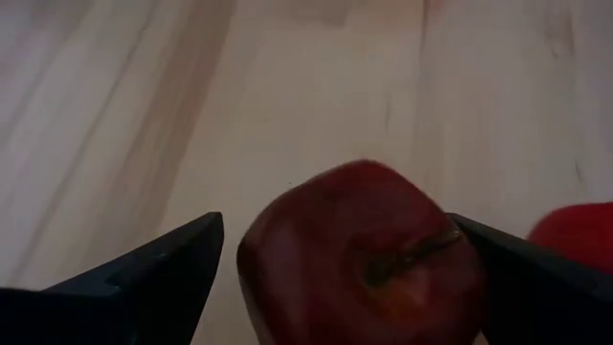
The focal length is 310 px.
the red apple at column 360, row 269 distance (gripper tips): 40mm
